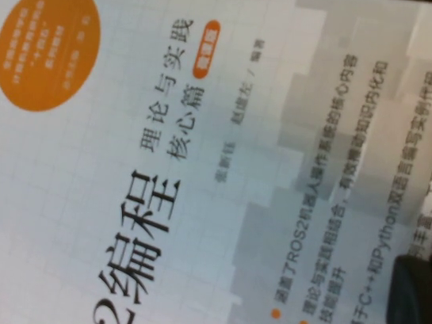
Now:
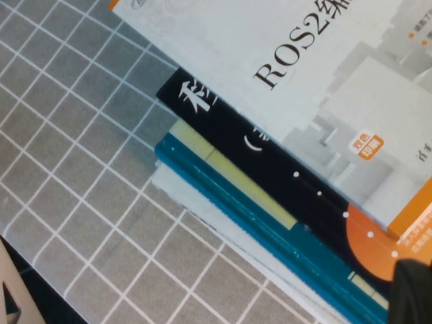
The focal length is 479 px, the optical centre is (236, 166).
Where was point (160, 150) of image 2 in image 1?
out of view
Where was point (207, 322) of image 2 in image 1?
out of view
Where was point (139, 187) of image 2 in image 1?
out of view
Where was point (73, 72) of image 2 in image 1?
out of view
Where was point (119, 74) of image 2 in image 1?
out of view
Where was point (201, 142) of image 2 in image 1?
out of view
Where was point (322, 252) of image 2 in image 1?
out of view
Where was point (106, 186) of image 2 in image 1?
out of view
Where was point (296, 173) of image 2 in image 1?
out of view
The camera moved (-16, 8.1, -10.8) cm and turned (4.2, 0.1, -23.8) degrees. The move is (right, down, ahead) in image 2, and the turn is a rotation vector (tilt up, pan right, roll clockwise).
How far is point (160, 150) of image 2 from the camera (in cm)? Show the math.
Match in image 1: out of view, so can't triangulate
Estimated depth ≈ 33.9 cm
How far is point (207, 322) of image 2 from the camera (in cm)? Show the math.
Match in image 1: out of view, so can't triangulate
Estimated depth ≈ 38.7 cm
